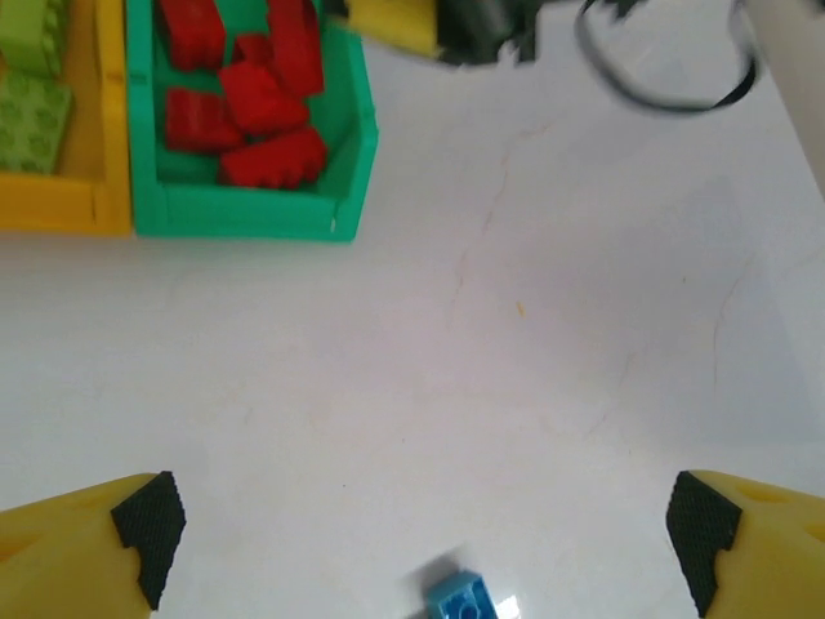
Query: If I push the green container at 178,199 from its left side, will it move toward the centre or away from the centre of the photo?
Result: toward the centre
Query: Suppose the picture is spun 180°: on which side of the light blue lego at 459,596 does the lime green lego at 35,106 land, left or right?
Result: right
Query: Rotate the picture 90 degrees clockwise. Does the light blue lego at 459,596 end up above or below the lime green lego at 35,106?
Result: below
